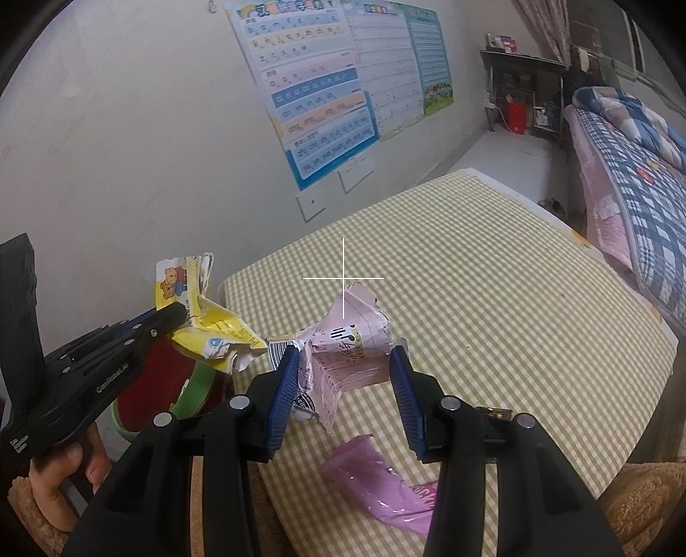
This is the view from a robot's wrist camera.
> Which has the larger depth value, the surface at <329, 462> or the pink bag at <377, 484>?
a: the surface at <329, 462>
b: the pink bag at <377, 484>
a
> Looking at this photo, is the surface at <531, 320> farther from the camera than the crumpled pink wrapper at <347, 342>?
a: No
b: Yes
b
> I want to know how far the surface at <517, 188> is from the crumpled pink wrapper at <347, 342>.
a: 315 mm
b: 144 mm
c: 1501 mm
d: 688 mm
c
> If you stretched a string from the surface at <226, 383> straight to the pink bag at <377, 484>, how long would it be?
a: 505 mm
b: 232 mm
b
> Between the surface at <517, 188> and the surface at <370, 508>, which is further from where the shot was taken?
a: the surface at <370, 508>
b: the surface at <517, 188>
b
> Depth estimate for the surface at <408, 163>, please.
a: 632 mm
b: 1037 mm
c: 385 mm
b
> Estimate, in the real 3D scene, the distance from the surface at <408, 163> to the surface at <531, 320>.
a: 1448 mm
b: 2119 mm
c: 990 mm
c
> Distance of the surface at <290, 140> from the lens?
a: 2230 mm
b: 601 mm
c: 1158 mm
b
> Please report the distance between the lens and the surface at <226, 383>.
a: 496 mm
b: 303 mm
b
